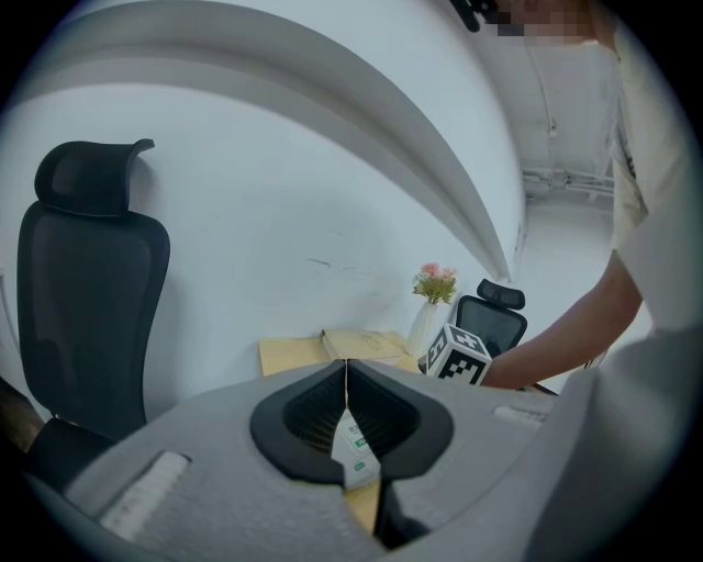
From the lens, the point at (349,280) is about 550 mm away.
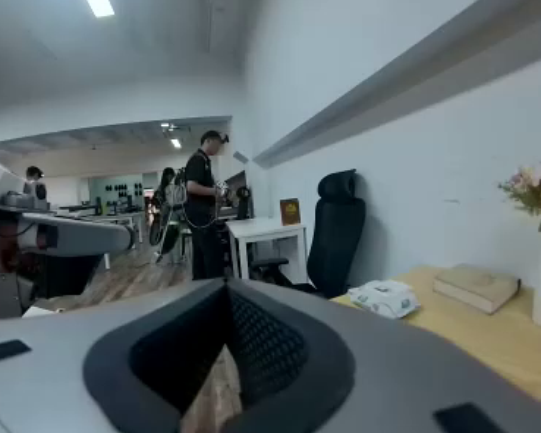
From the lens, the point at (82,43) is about 1735 mm away.
